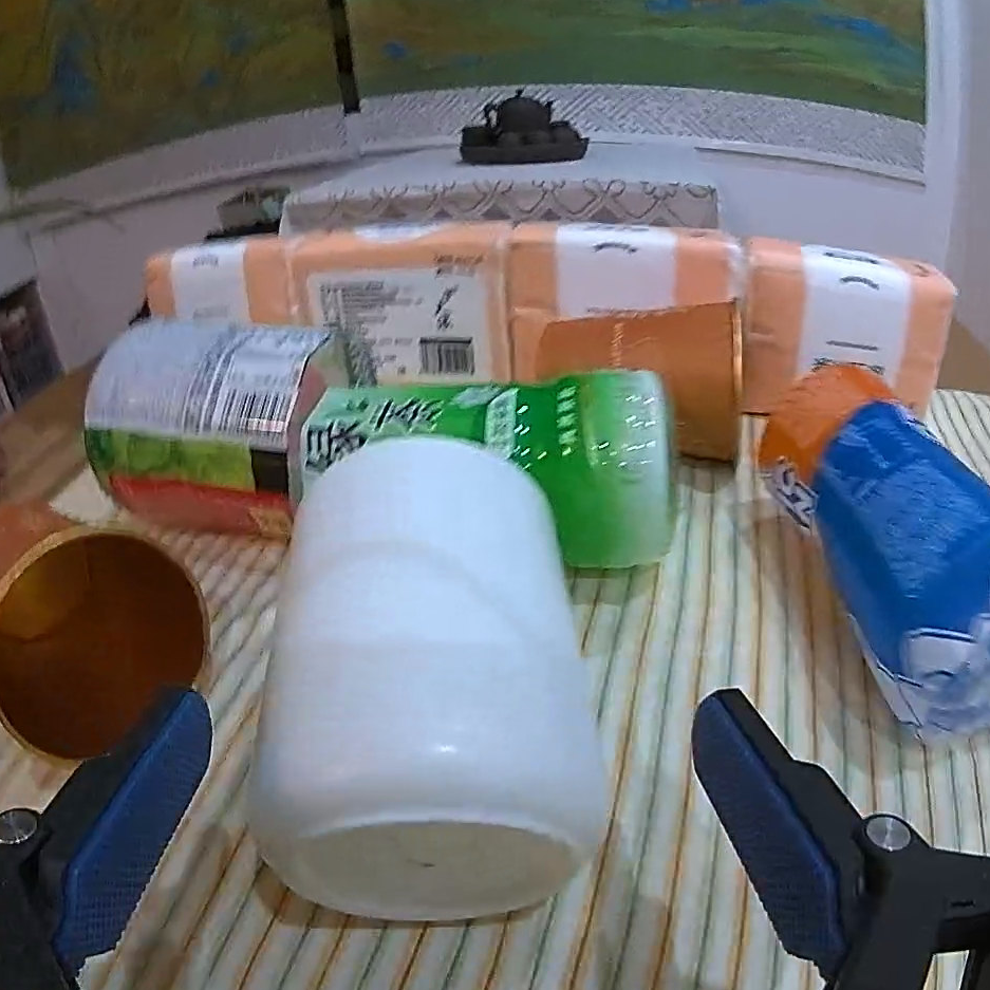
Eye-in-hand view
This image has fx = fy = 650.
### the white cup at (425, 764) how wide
65 millimetres

